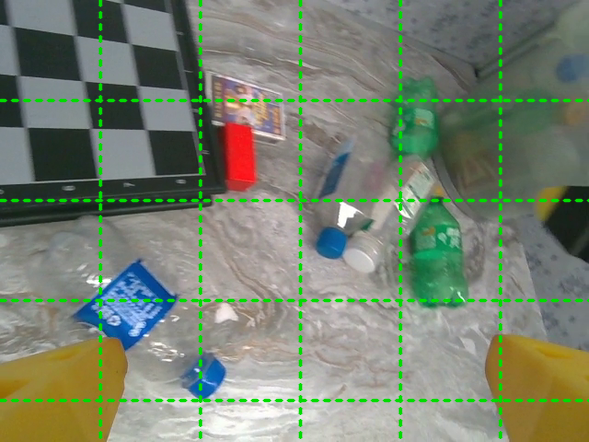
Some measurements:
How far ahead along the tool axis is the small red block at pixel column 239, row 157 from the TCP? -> Roughly 0.268 m
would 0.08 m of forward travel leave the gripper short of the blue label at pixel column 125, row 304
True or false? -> True
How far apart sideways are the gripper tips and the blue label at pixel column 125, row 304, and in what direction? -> 0.117 m left
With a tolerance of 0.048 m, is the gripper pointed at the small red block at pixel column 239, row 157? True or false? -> False
